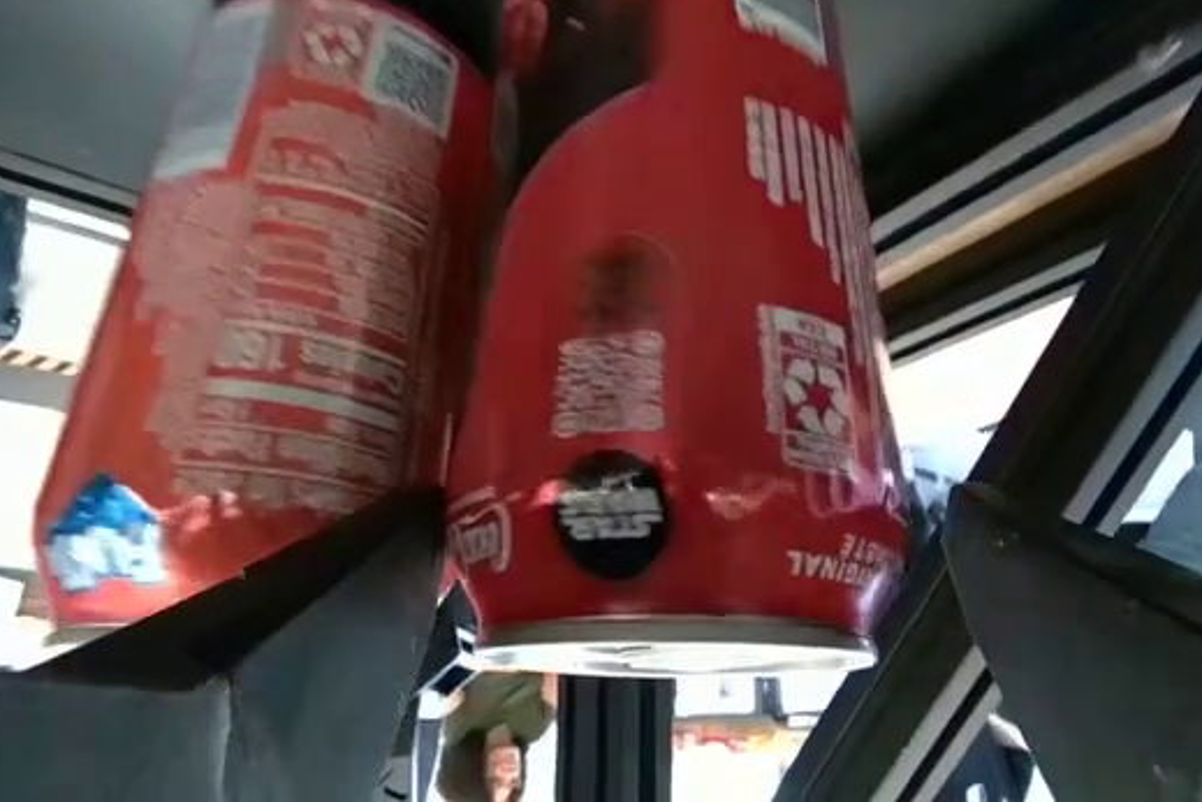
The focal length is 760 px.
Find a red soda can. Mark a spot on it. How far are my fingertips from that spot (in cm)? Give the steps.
Where the fingertips would meet: pixel (698, 520), depth: about 10.9 cm
Red soda can: pixel (677, 525), depth: about 8.4 cm
Ahead = object depth - fingertip depth = 8.4 - 10.9 = -2.5 cm
Right of the fingertips: about -0.5 cm
Down from the fingertips: about -0.4 cm
Total distance = sqrt(ahead^2 + right^2 + down^2) = sqrt((-2.5)^2 + (-0.5)^2 + (-0.4)^2) = 2.6 cm
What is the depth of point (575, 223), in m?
0.100
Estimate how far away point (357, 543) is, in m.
0.083
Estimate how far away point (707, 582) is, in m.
0.083
